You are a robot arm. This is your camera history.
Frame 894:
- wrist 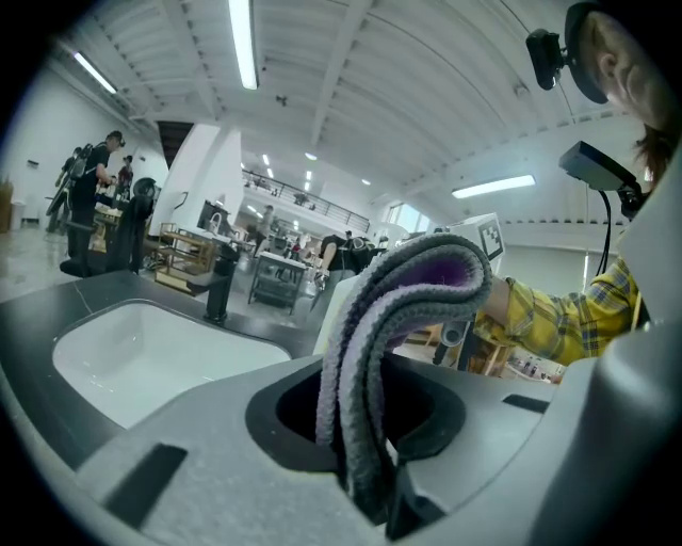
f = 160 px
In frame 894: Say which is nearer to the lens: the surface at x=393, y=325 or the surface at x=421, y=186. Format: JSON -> {"answer": "surface at x=393, y=325"}
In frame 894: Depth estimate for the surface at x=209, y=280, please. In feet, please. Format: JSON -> {"answer_ft": 1}
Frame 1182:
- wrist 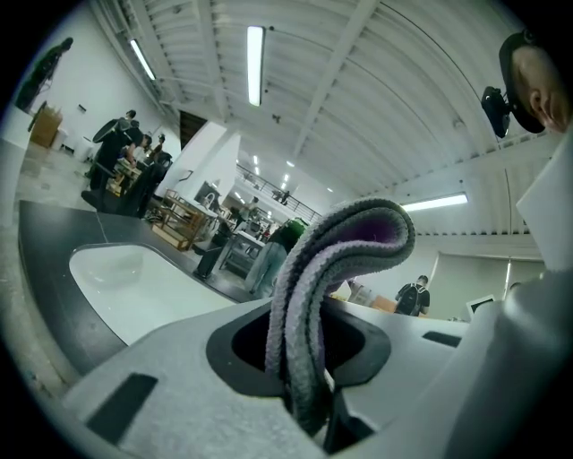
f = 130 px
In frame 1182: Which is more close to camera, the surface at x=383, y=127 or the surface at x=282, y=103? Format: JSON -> {"answer": "surface at x=383, y=127"}
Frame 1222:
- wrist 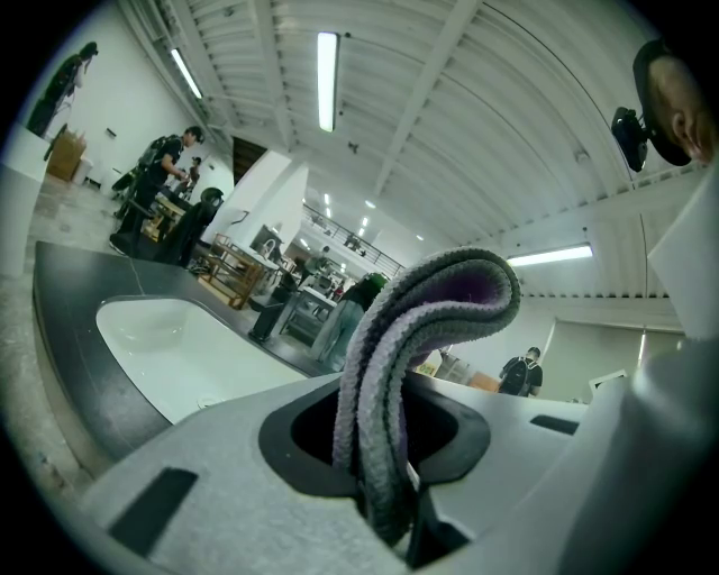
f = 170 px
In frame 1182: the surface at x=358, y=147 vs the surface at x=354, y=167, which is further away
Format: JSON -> {"answer": "surface at x=354, y=167"}
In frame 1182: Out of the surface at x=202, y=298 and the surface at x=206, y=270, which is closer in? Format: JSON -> {"answer": "surface at x=202, y=298"}
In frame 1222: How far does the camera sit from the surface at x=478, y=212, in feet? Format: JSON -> {"answer_ft": 7}
